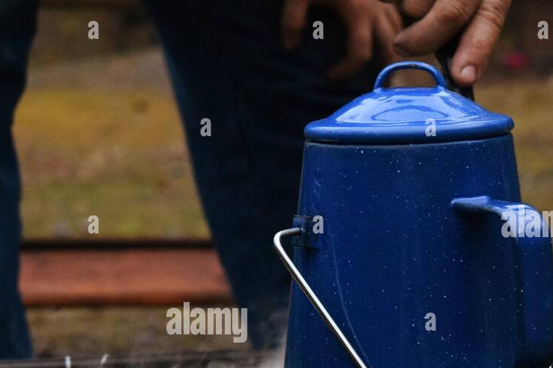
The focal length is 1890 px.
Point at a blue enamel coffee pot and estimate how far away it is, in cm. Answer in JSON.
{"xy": [414, 316], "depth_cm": 109.3}
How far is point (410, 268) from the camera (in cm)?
109.0
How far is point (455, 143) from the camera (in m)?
1.083
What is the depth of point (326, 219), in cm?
111.1
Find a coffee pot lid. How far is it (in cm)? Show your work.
Position in the image: (408, 115)
Edge pixels: (305, 129), (509, 117)
Span in the image = √((509 − 305)² + (129 − 117)²) = 204 px
Actual span ≈ 11.9 cm
Distance from the camera = focal length × actual span / span in the image = 1890 × 11.9 / 204 = 110.2 cm
